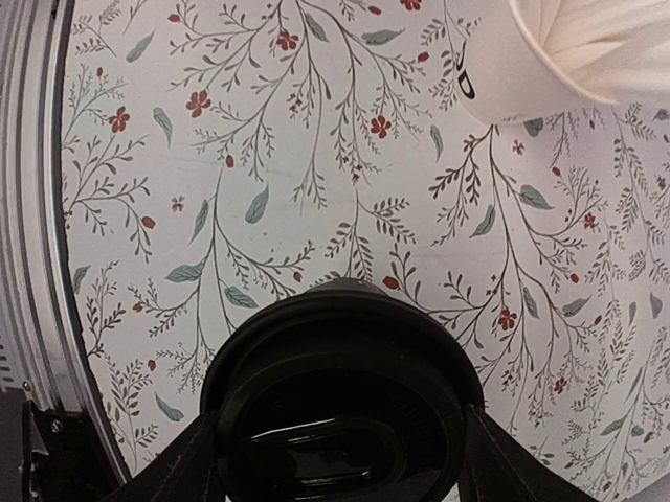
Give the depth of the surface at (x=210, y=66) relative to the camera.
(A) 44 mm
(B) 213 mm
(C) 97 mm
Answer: B
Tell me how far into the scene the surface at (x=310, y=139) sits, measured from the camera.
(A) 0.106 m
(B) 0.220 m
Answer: B
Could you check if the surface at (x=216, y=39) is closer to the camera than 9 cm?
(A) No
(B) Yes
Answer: A
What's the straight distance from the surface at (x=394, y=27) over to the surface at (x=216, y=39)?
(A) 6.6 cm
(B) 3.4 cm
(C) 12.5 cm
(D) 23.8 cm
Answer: C
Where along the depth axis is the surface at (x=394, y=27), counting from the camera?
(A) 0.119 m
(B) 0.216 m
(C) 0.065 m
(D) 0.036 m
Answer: B
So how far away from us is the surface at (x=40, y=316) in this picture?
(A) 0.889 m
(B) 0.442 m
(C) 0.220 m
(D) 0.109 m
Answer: C
